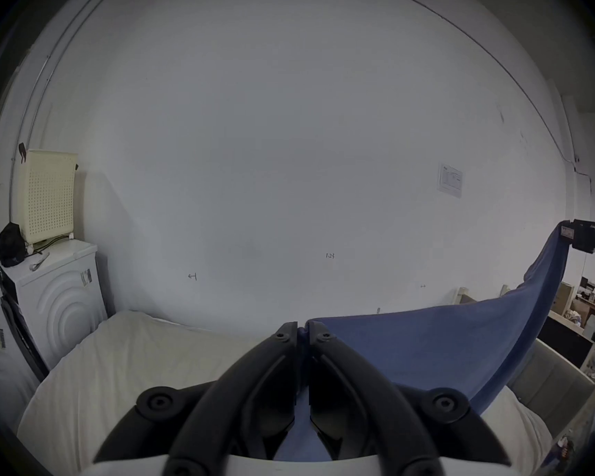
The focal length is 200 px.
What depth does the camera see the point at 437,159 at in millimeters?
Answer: 861 millimeters
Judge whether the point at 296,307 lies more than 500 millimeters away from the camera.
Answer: yes
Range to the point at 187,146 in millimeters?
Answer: 744 millimeters
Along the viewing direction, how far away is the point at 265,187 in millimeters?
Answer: 815 millimeters
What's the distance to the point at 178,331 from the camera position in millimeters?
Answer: 769 millimeters
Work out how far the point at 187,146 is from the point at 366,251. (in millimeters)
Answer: 969 millimeters
